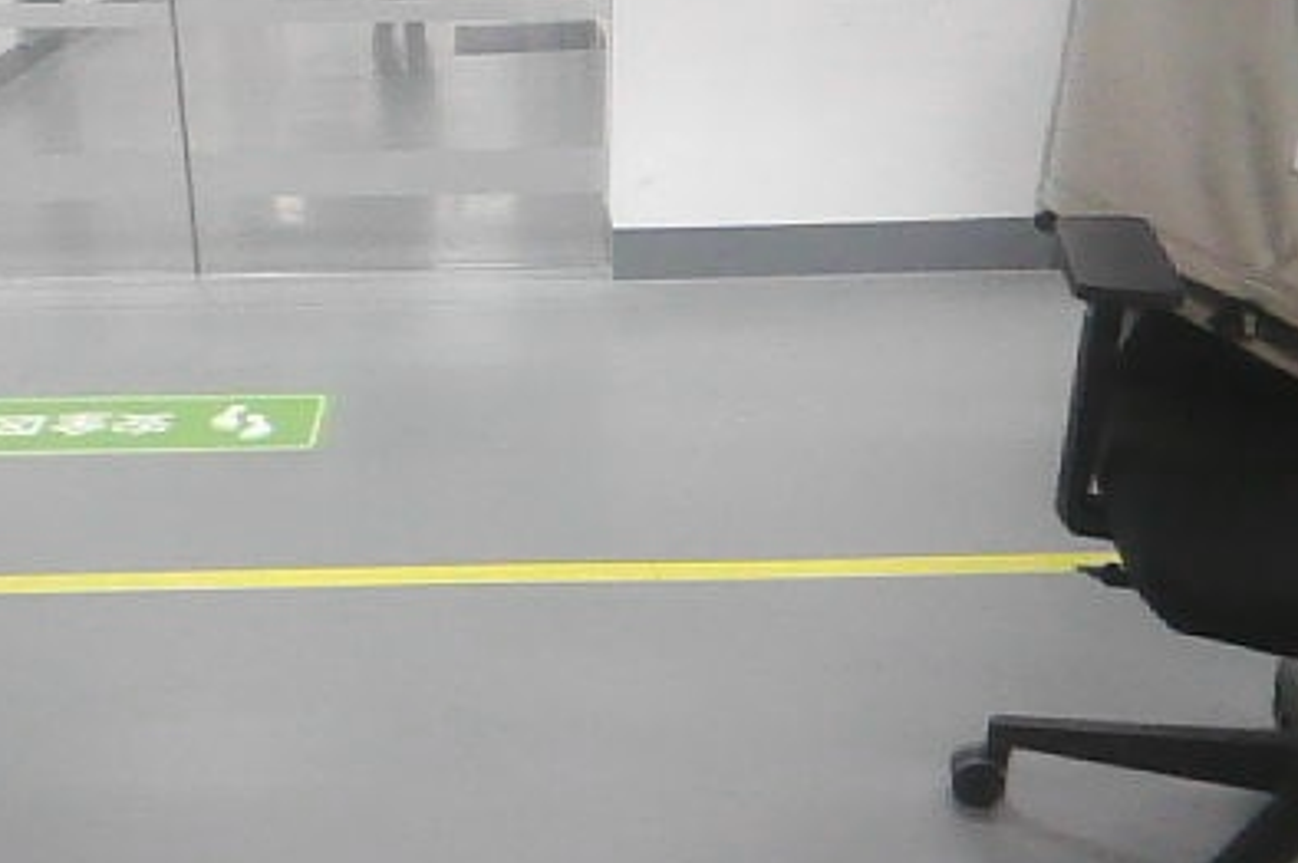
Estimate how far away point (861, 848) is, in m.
1.633
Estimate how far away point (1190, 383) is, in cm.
153.9
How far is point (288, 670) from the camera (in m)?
1.980
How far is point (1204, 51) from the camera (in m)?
1.417
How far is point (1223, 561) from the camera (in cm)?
118.2
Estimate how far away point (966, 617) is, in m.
2.169
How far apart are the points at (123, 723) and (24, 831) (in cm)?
23.1
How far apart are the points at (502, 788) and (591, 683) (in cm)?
26.7
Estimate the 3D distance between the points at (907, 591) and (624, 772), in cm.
54.8
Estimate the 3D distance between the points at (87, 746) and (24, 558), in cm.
53.5
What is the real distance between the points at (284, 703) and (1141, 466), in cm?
98.3
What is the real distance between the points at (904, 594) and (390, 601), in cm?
67.4
